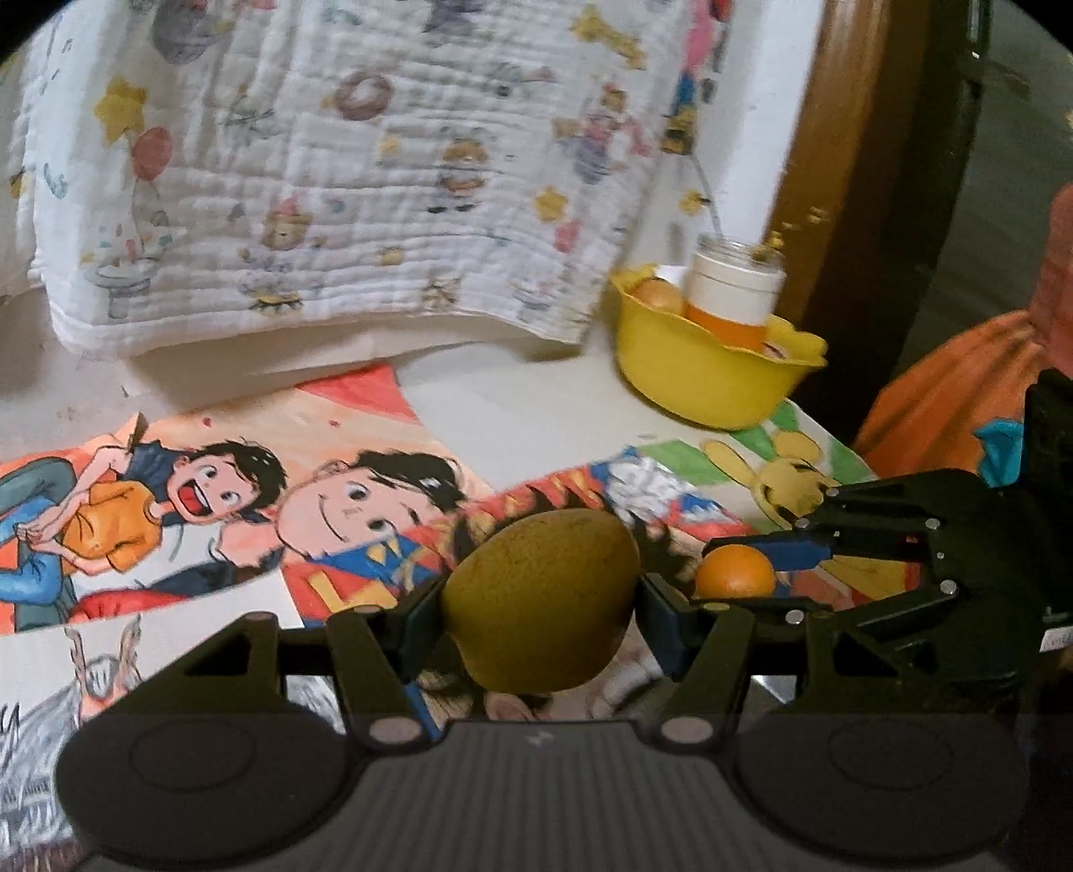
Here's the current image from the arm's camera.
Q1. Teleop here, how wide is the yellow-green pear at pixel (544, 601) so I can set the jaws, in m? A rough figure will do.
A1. ~0.06 m

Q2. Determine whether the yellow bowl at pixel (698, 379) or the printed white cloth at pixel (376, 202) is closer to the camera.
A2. The printed white cloth

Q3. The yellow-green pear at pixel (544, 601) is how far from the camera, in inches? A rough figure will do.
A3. ~5 in

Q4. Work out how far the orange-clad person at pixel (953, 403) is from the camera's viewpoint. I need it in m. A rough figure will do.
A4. ~0.51 m

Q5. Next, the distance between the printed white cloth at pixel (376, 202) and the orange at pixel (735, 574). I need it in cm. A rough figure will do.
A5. ~29 cm

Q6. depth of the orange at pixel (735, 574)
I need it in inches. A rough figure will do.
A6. ~7 in

